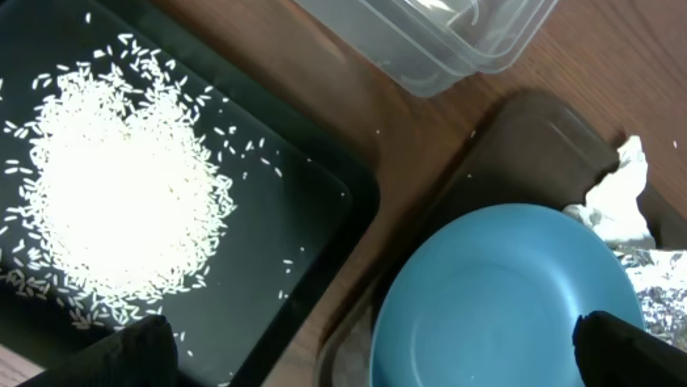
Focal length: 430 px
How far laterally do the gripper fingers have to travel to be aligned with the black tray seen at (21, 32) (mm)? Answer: The lateral shift required before the jaws line up with the black tray seen at (21, 32) is 214 millimeters to the left.
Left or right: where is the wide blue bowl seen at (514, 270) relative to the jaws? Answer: The side of the gripper that the wide blue bowl seen at (514, 270) is on is the right.
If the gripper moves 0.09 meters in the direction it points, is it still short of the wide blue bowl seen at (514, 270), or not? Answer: yes
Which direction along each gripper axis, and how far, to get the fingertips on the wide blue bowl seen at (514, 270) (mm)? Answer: The hand-frame displacement from the fingertips to the wide blue bowl seen at (514, 270) is 108 millimeters to the right, 128 millimeters down and 192 millimeters forward.
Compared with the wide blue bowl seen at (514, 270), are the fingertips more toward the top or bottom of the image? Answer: The fingertips are closer to the bottom edge than the wide blue bowl seen at (514, 270).
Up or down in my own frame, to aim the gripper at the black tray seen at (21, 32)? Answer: In the tool frame, the vertical direction toward the black tray seen at (21, 32) is up.
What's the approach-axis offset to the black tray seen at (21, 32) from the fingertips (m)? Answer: The fingertips would draw even with the black tray seen at (21, 32) after a forward move of 0.200 meters.
